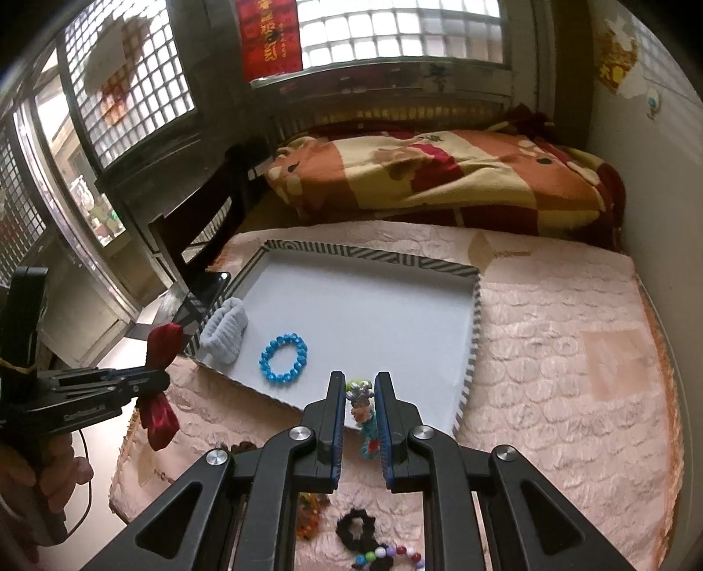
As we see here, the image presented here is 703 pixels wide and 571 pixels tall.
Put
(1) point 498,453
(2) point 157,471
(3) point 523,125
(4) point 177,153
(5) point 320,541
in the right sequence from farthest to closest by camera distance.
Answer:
(4) point 177,153 > (3) point 523,125 > (2) point 157,471 > (5) point 320,541 > (1) point 498,453

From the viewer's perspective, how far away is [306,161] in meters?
0.413

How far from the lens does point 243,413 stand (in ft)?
0.897

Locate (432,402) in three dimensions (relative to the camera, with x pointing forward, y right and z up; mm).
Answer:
(252, 78, -92)

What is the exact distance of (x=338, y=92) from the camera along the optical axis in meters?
0.492

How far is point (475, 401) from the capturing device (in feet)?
0.809

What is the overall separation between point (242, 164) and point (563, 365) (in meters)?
0.867

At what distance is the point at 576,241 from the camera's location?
346 mm

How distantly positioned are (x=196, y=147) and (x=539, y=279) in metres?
0.923

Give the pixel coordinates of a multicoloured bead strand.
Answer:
(364, 417)

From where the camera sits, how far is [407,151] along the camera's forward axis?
1.313 feet

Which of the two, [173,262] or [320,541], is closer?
[320,541]

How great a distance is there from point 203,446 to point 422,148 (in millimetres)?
556

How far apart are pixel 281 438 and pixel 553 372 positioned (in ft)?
1.006

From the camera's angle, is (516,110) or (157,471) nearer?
(157,471)

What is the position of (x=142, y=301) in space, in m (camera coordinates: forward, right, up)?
(1.692, -1.700, 0.080)

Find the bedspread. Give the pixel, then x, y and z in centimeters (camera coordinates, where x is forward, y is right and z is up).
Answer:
[571,333], at (26.8, 28.1, -2.9)

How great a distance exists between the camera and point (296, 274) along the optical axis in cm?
39.5

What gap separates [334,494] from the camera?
210mm
